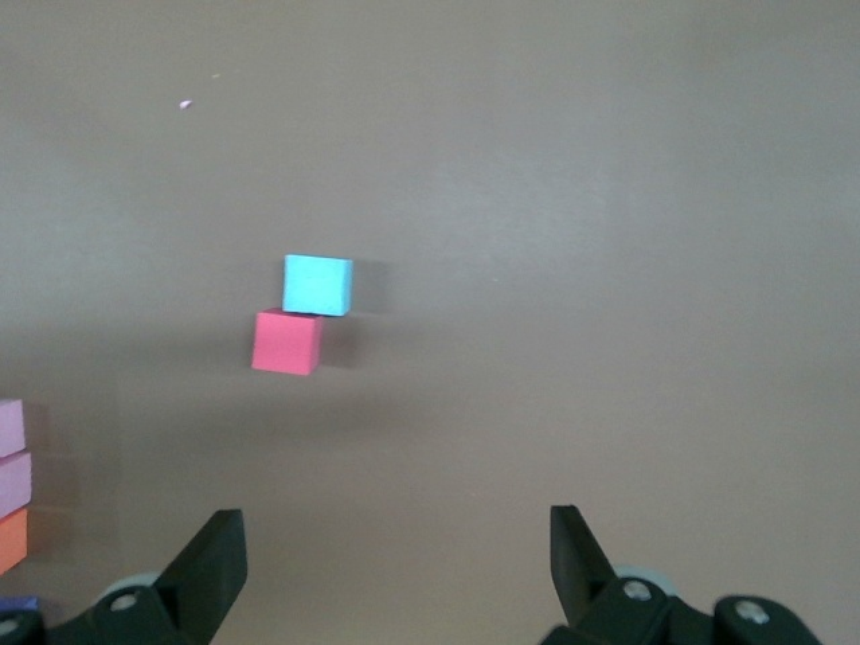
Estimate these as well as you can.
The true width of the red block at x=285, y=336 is sixty-four millimetres.
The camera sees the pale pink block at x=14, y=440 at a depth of five hundred eighty-nine millimetres.
